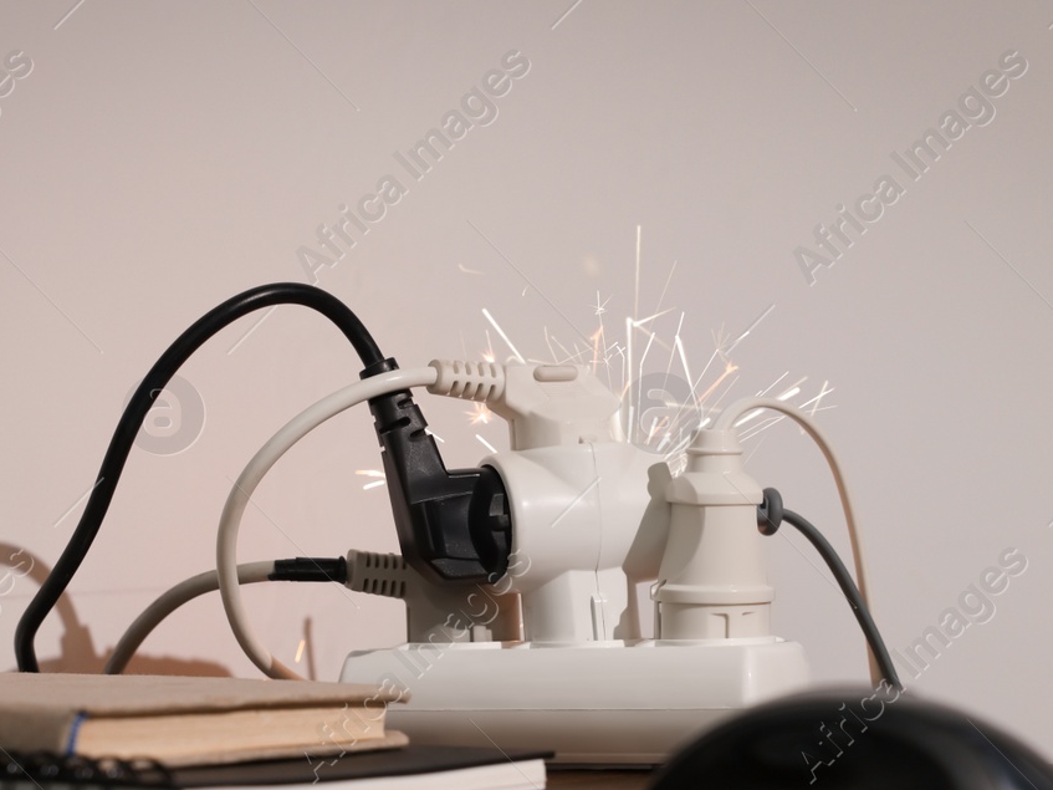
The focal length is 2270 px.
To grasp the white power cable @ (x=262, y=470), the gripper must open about 0.7 cm.
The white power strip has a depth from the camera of 69.8 cm.
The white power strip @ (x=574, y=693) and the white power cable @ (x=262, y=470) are 14.4 cm apart.
